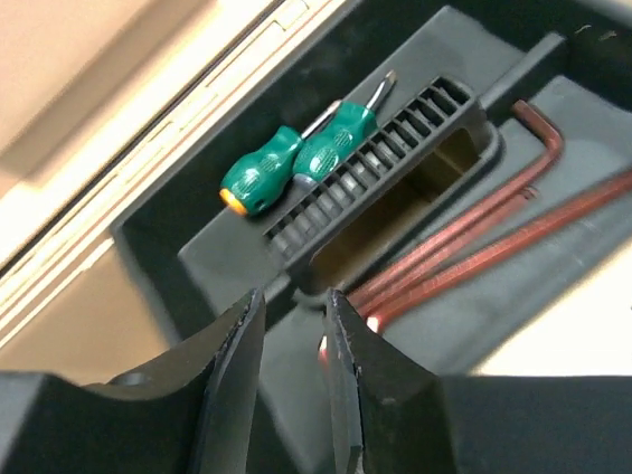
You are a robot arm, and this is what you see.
Question: How far are the tray at pixel <235, 255> and point <104, 60> from each other? Answer in centimeters.
Answer: 14.3

Question: Pick the nearer of point <418, 58> and point <614, 217>.
Answer: point <614, 217>

Question: From the camera, how far is the tray at pixel <235, 255>? Answer in centimeters.
Answer: 29.1

Question: In this photo, does point <104, 60> lie less than 60 cm from the point the shot was taken from? Reply YES or NO.
Answer: YES

